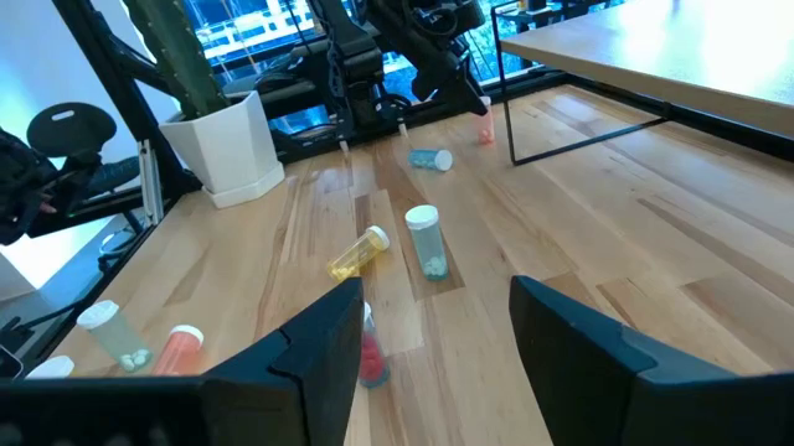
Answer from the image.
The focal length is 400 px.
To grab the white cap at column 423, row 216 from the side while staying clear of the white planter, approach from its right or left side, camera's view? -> right
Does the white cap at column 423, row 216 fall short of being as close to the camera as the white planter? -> no
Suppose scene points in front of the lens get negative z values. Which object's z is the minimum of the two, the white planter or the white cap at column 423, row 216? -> the white planter
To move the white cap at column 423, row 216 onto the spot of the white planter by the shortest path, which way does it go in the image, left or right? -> left
